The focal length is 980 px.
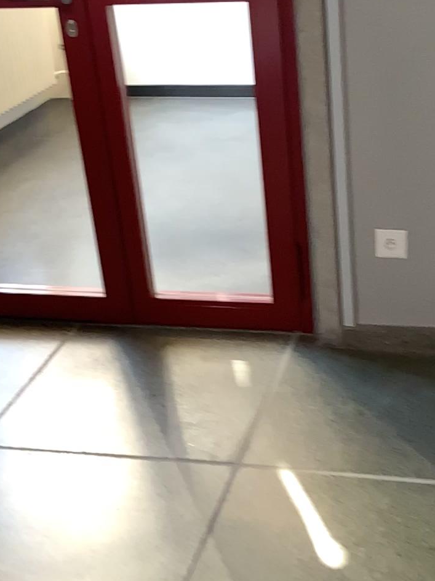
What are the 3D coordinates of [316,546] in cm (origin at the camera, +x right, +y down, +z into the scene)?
(22, 56, 217)

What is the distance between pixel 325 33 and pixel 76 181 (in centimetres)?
221

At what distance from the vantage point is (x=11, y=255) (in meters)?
3.75

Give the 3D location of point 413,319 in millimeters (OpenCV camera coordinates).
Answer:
(572, 86, 2843)

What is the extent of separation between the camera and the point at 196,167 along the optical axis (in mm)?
4569

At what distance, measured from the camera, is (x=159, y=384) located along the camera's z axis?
2866 mm

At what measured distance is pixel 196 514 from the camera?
2319 mm

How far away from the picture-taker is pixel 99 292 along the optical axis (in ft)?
10.7

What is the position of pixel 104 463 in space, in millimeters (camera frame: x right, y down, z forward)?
(-286, 437, 2538)

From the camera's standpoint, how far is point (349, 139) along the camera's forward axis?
266 cm

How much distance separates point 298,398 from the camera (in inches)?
107

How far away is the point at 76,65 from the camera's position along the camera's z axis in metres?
2.85

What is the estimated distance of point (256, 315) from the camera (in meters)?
3.01
